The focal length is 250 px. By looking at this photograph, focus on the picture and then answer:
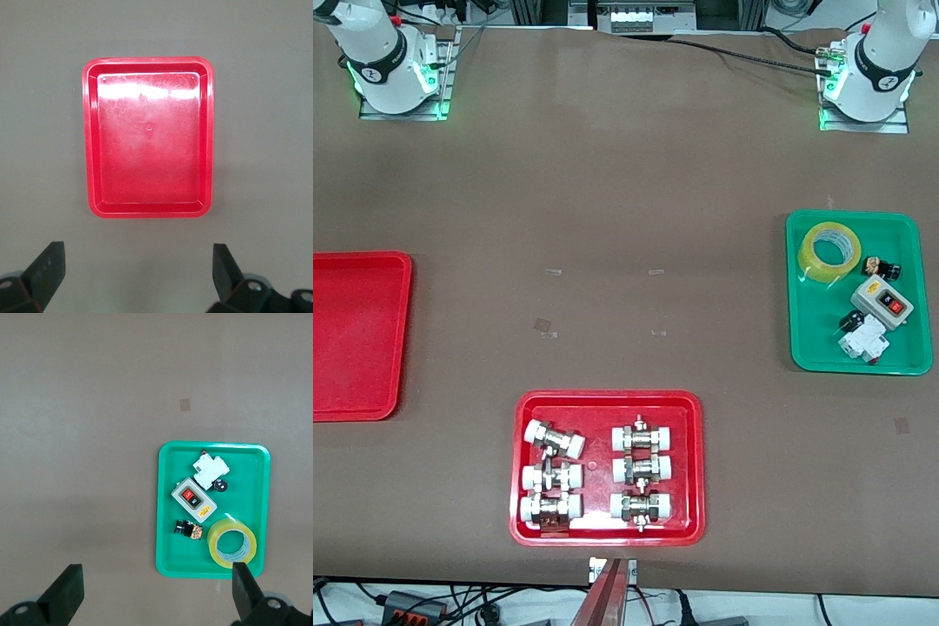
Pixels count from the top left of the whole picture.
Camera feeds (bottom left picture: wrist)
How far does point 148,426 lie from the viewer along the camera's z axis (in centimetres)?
61.4

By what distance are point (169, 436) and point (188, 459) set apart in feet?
0.235

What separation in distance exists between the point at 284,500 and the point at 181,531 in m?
0.270

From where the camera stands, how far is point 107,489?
2.073 ft

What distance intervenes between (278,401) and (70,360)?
0.506 m

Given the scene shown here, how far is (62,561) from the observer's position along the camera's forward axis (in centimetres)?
65.3

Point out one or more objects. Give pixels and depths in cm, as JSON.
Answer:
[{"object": "green tray", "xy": [173, 554], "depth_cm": 63.4}]

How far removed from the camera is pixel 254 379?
0.591m

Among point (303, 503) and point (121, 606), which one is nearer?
point (303, 503)

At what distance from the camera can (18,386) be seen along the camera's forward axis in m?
0.629

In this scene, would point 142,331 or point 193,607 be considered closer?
point 142,331

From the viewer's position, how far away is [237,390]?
59.5 cm

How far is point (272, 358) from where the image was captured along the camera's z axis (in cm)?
58.4

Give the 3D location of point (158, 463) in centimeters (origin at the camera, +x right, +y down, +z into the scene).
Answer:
(0.6, -1.5, 61.8)

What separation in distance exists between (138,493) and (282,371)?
453mm

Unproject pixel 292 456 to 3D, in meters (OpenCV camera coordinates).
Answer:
(0.334, -0.031, 0.599)

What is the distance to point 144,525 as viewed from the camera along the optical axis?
632 mm
